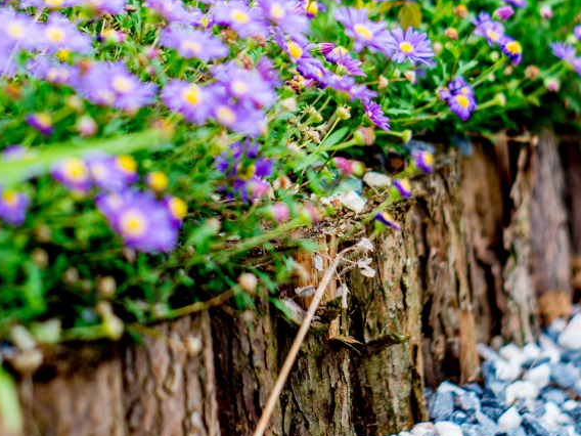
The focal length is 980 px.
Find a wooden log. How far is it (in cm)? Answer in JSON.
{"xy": [459, 261], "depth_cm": 51.1}
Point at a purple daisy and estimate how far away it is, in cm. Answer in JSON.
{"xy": [139, 220], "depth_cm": 31.9}
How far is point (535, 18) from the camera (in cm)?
52.9
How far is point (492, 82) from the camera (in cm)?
51.1
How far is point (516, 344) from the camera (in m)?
0.552
